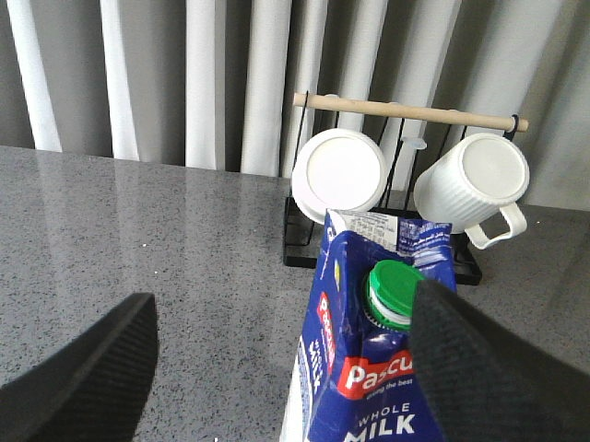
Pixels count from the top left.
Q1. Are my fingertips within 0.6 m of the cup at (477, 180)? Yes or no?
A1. yes

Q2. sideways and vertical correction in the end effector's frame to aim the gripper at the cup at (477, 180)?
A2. 0.174 m to the right, 0.057 m down

